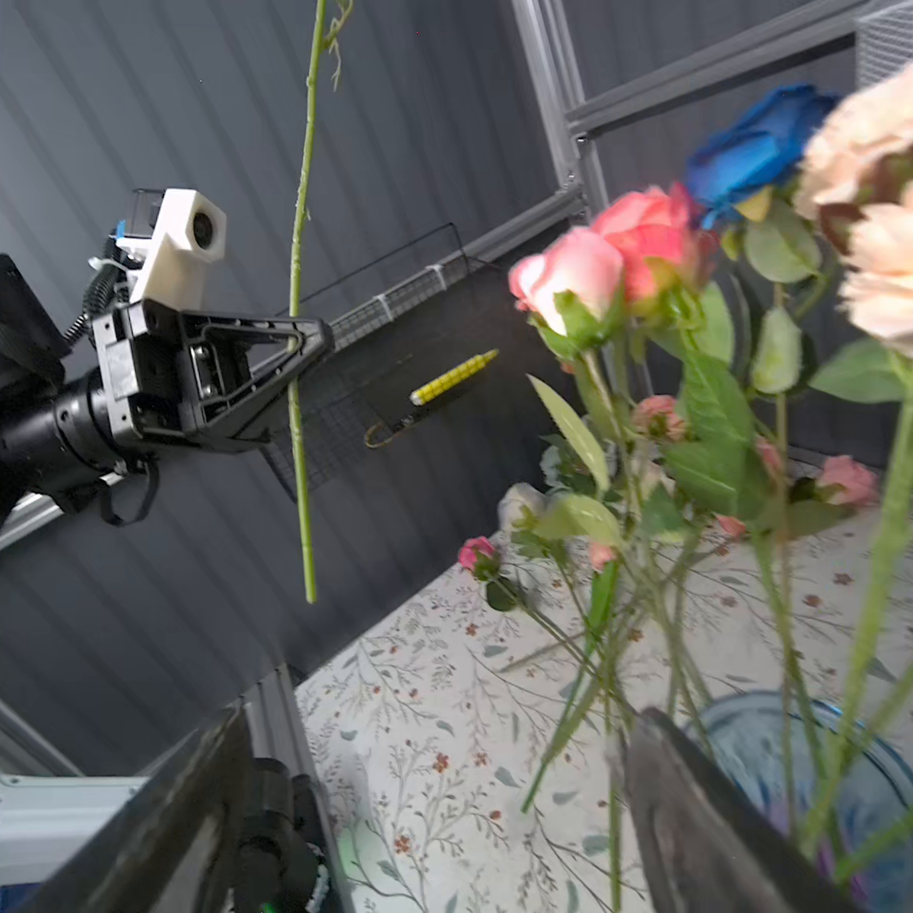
Query: With x increasing toward the image's left edge, which of the pink rose at pixel (580,268) or the vase has the larger x?
1: the vase
2: the pink rose
Result: 2
Query: When the wrist drifts right in the image from above the vase, is it going away from or toward the pink rose at pixel (580,268)?
1: toward
2: away from
Result: 2
